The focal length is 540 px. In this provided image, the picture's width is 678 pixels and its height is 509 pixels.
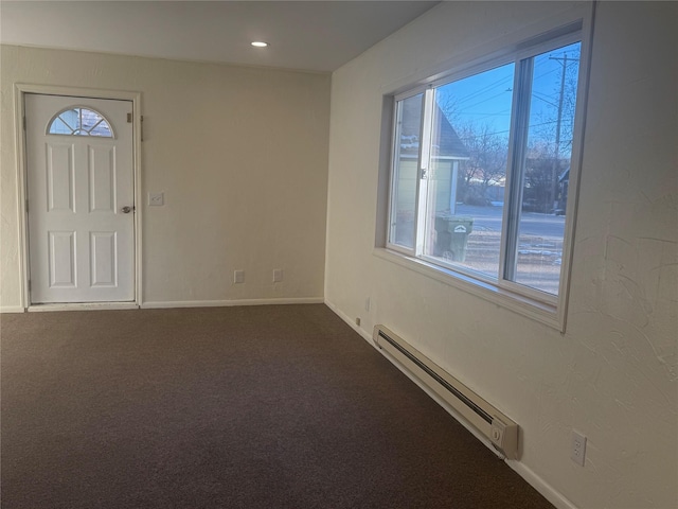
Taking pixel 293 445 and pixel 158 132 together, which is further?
pixel 158 132

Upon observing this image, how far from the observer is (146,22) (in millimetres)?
3967

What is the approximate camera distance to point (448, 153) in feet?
11.7

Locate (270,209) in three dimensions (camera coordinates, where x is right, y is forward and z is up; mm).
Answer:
(-716, 5609, 471)

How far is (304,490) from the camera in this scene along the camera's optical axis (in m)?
2.37

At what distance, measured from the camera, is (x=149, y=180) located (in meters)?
5.21

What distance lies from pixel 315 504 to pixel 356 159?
3.25 meters

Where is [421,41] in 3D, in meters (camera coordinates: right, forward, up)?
(0.55, 3.60, 1.43)

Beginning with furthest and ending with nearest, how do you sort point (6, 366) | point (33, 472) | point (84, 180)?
1. point (84, 180)
2. point (6, 366)
3. point (33, 472)

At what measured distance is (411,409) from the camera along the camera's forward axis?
3.21 metres

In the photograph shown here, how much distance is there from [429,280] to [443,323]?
0.33 metres

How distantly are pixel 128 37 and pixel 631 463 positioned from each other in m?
4.52

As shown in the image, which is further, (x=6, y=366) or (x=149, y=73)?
(x=149, y=73)

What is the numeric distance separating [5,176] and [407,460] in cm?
442

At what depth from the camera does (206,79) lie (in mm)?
5250

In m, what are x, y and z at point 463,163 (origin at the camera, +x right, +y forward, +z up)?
(0.79, 3.39, 0.57)

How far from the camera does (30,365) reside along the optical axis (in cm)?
371

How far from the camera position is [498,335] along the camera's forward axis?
2.72 metres

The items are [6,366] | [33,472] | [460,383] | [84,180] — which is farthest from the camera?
[84,180]

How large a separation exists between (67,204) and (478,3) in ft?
13.4

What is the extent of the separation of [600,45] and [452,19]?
1.32 meters

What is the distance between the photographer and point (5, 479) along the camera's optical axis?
7.73 ft

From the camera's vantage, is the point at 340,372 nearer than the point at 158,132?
Yes
